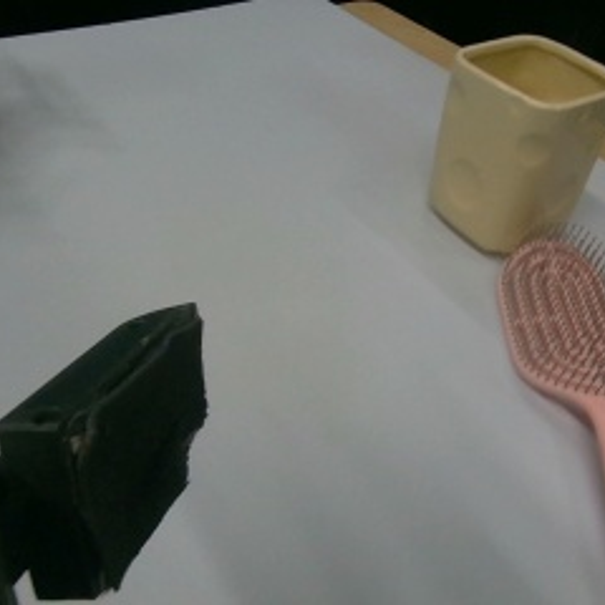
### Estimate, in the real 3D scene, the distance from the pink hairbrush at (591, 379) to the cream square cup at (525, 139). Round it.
13 cm

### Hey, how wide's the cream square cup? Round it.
10 cm

